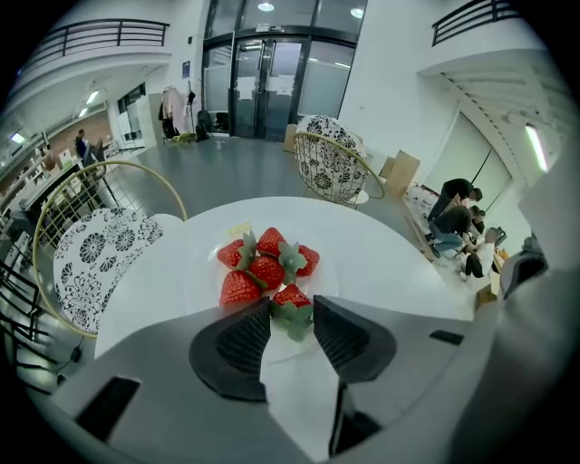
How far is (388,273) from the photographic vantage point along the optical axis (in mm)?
164

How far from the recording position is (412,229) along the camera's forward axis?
163.5cm

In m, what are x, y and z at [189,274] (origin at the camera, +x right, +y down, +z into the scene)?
(-0.109, 0.046, 0.124)

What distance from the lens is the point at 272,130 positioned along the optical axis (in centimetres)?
284.1

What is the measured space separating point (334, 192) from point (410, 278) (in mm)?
505

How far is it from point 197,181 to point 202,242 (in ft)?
6.775

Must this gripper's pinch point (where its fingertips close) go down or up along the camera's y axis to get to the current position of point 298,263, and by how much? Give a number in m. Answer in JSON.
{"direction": "up", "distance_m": 0.025}

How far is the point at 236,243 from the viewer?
5.08 inches

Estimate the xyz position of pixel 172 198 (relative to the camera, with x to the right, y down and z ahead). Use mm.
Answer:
(-1495, -417, 1387)

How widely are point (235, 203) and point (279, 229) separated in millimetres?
92

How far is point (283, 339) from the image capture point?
9.7cm

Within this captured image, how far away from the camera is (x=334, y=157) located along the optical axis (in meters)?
0.468

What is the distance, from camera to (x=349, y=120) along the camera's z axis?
215.5 centimetres

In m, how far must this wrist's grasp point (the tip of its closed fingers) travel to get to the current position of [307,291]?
0.023

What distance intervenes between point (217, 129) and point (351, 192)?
4.151 meters

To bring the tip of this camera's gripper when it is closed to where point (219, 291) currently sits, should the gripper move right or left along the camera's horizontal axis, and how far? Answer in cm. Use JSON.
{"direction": "left", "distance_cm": 7.6}

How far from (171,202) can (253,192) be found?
1.033 meters

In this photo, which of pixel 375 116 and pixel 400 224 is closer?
pixel 400 224

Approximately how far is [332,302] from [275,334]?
61 millimetres

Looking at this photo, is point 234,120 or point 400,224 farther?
point 234,120

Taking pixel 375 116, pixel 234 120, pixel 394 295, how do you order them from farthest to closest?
pixel 234 120 → pixel 375 116 → pixel 394 295

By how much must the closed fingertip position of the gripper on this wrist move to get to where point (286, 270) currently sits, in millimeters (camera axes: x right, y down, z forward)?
(-12, -17, 14)

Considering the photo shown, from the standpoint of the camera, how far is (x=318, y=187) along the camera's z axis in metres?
0.652

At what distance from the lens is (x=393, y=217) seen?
5.617 ft

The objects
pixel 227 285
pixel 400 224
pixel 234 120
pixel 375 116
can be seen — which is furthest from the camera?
pixel 234 120

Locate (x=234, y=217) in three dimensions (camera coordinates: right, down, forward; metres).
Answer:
(-0.084, -0.021, 0.193)

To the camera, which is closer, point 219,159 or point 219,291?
point 219,291
